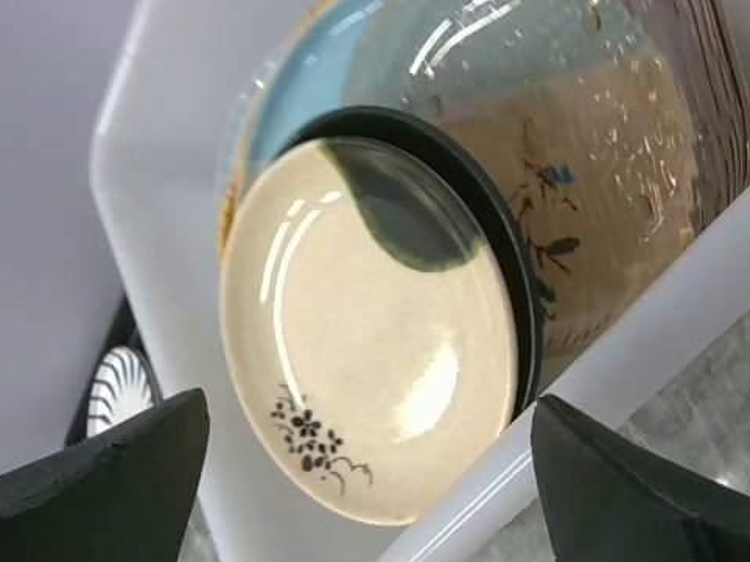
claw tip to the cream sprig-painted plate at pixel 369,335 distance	10.0 cm
